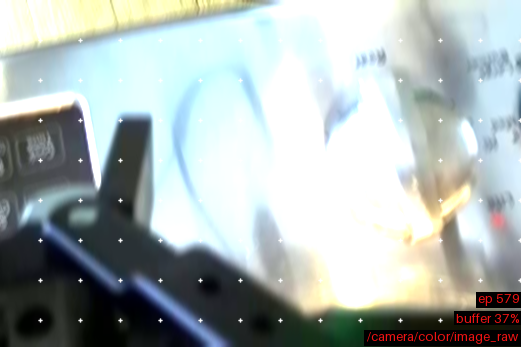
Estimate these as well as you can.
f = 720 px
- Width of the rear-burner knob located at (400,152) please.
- 5.0 centimeters
